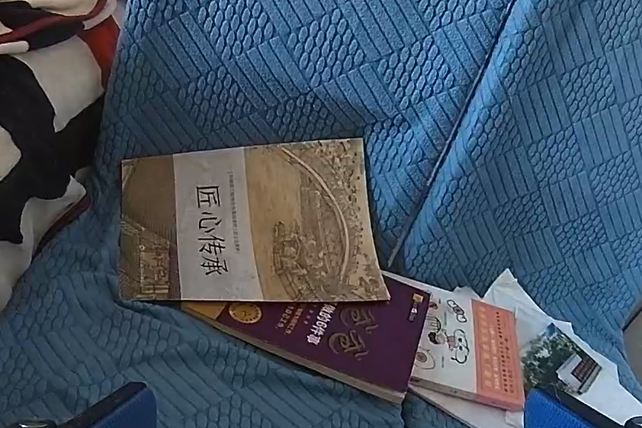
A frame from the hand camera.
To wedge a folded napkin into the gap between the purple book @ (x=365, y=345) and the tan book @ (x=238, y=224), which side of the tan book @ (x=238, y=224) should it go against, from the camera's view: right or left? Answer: right
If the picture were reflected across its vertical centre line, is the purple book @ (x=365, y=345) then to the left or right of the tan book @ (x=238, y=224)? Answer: left
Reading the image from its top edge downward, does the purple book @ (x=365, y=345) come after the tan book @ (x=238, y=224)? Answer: yes
